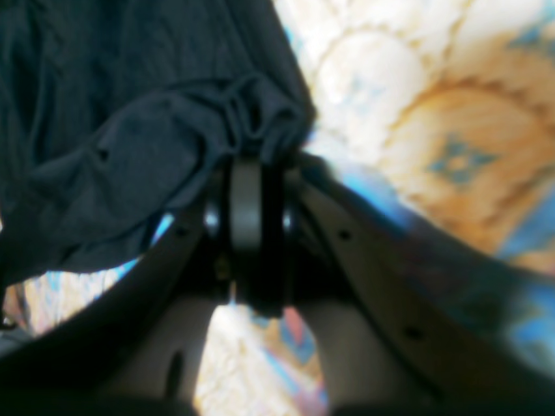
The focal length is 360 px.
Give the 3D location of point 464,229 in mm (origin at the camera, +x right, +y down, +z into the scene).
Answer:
(45, 5, 88)

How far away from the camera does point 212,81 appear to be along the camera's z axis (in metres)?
0.12

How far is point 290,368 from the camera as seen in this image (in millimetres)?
140

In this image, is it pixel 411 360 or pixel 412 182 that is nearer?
pixel 411 360

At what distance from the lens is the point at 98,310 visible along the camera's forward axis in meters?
0.06

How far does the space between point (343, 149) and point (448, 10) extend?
0.136 feet

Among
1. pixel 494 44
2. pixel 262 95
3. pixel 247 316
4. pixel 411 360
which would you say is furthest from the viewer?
pixel 247 316

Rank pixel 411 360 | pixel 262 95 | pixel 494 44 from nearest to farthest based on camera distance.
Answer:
1. pixel 411 360
2. pixel 494 44
3. pixel 262 95

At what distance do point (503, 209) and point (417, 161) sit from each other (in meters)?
0.02

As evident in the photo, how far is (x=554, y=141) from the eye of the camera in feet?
0.24

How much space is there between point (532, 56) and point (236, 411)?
17.6cm

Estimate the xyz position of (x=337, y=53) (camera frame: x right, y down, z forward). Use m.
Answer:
(0.017, -0.044, 0.102)

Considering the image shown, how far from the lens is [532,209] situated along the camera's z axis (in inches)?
3.06

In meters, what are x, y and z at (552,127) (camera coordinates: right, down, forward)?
(0.054, -0.016, 0.072)

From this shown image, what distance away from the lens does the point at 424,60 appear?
0.09m

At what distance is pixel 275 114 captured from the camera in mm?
106

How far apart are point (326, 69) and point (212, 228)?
5.7 cm

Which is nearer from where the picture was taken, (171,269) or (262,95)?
(171,269)

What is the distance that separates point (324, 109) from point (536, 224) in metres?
0.06

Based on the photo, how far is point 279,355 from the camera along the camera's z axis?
14.3 cm

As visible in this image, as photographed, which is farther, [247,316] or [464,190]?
[247,316]

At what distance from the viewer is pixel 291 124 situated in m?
0.10

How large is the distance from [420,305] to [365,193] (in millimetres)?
45
